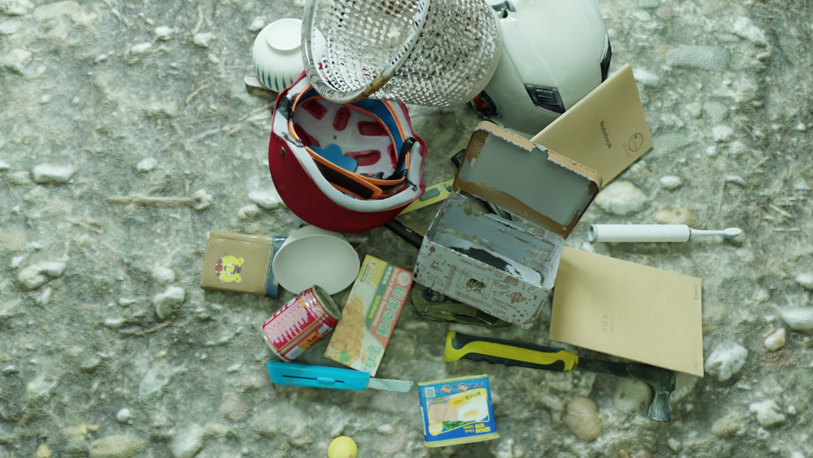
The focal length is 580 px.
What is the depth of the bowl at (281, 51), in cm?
86.4
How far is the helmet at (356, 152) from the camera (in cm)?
78.1
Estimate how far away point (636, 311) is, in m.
0.811
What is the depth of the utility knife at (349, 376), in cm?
80.1
